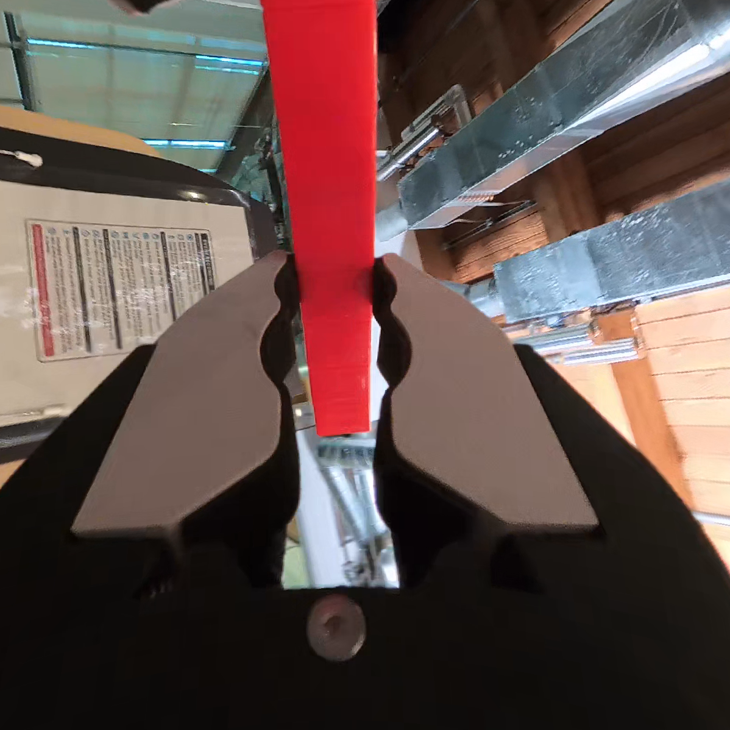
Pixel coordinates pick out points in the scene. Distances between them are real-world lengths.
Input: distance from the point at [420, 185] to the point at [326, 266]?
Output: About 2797 mm.
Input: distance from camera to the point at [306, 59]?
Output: That's 83 mm.
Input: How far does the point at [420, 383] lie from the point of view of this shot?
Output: Roughly 88 mm.
